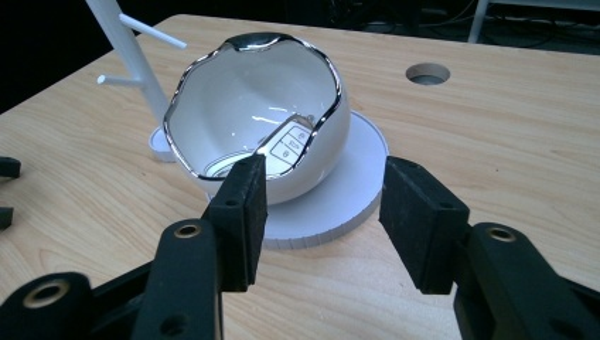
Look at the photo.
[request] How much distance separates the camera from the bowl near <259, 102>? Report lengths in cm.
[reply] 27.9 cm.
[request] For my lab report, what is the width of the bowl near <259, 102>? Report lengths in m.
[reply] 0.123 m.
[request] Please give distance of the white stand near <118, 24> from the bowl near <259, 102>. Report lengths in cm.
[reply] 12.8 cm.
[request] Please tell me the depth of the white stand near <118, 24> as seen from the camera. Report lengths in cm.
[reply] 24.7 cm.
